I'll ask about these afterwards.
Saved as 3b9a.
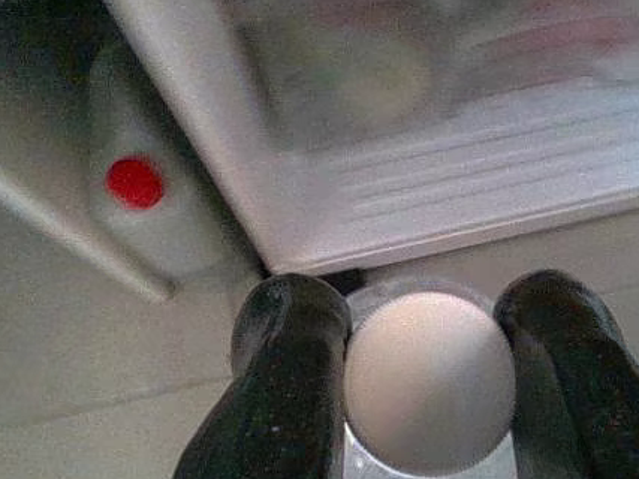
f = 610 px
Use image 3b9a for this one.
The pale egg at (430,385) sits 8.6 cm from the camera.
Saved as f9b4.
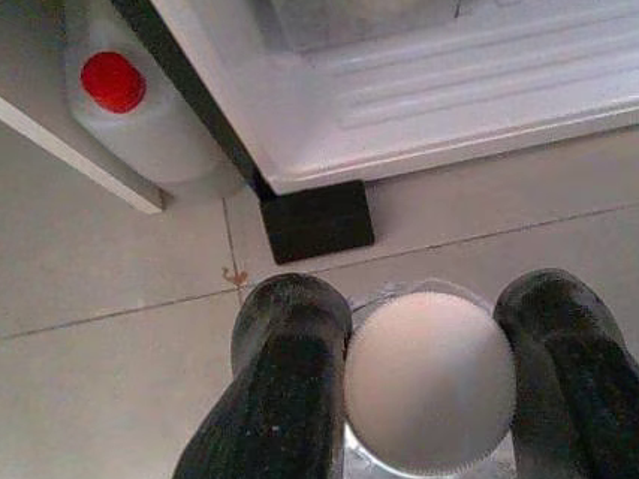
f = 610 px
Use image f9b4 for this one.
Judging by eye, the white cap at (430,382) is 8.6 cm from the camera.
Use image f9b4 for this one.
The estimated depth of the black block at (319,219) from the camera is 63.4 cm.
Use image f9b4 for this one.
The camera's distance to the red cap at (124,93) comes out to 46.2 cm.
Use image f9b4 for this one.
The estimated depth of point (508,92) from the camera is 57.8 cm.
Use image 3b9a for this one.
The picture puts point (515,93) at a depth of 63.7 cm.
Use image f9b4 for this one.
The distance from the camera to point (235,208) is 67.9 cm.
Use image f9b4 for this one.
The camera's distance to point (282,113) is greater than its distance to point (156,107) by 10.4 cm.
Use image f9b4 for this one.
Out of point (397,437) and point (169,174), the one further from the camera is point (169,174).
